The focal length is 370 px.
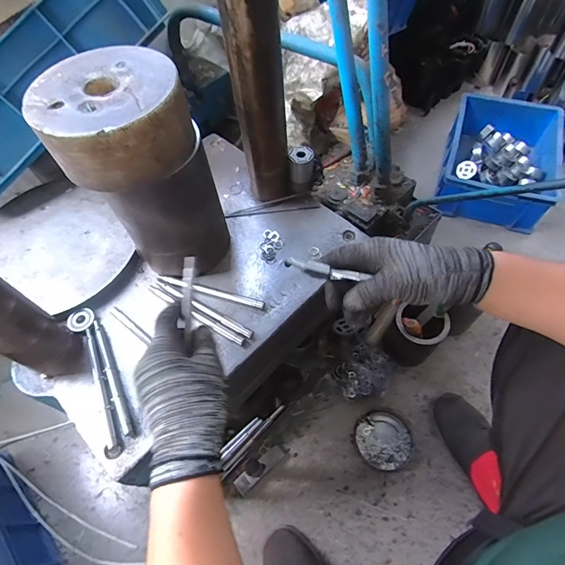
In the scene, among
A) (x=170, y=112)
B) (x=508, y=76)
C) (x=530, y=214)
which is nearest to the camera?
(x=170, y=112)

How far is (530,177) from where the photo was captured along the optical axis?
3.419 feet

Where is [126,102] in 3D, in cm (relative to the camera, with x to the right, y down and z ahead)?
(-14.3, -16.5, 34.8)

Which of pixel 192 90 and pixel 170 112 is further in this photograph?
pixel 192 90

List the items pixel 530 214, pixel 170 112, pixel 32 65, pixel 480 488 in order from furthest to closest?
pixel 530 214, pixel 480 488, pixel 32 65, pixel 170 112

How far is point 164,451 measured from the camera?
12.16 inches

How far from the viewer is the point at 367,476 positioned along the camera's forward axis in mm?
787

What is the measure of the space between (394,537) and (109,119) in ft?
2.774

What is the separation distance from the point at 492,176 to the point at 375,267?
0.865 m

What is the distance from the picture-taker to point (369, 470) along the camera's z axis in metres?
0.790

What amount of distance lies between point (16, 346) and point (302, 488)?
2.010 ft

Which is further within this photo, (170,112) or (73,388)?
(73,388)

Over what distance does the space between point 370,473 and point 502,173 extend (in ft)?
2.826

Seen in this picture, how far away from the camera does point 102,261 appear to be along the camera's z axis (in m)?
0.545

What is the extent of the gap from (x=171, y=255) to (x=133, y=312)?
0.099 meters

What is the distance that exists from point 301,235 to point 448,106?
3.902 feet

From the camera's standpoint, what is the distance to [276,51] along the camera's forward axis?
16.96 inches

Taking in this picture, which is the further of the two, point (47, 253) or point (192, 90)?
point (192, 90)

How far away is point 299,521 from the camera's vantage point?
755mm

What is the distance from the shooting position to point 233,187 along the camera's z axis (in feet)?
2.086

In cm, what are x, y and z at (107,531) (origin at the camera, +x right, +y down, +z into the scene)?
(-36.1, 51.4, 76.8)

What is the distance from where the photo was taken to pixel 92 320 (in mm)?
512

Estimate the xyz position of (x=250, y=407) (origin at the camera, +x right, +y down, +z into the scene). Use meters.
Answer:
(-0.070, 0.272, 0.812)
